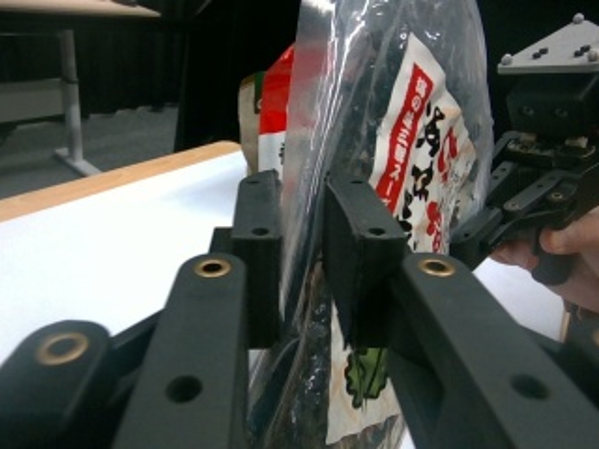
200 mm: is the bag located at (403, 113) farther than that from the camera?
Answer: No
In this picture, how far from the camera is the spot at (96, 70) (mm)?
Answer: About 2201 mm
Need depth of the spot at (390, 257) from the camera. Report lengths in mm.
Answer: About 84 mm
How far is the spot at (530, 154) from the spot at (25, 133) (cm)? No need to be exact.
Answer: About 239 cm
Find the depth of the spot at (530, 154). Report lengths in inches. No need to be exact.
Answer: About 10 in
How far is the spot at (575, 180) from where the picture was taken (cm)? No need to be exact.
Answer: About 23 cm
